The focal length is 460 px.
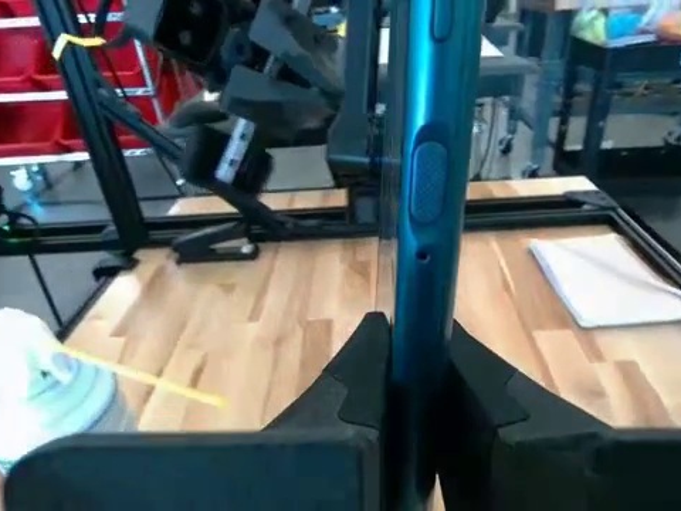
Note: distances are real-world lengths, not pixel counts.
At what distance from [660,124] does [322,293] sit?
3.135 metres

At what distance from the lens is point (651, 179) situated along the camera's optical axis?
8.095 feet

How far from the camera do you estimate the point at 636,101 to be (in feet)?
9.205

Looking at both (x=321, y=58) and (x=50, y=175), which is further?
(x=50, y=175)

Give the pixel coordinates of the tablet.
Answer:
(413, 171)

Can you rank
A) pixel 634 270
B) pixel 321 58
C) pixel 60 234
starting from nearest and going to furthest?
1. pixel 321 58
2. pixel 634 270
3. pixel 60 234

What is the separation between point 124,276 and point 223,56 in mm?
488

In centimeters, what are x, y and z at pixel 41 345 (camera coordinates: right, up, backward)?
(-14.9, -4.5, -23.8)

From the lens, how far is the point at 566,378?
1.469ft

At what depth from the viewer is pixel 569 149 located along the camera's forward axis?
2780 mm

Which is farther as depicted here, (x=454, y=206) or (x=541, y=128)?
(x=541, y=128)

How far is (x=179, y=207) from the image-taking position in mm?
861

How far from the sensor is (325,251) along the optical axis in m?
0.702

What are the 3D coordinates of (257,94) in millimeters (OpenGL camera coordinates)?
(-48, 95, -273)

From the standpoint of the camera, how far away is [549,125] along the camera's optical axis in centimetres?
293.2

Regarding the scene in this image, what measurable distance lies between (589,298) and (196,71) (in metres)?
0.490

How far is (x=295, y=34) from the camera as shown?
0.276m

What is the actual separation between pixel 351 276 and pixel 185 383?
0.845 ft
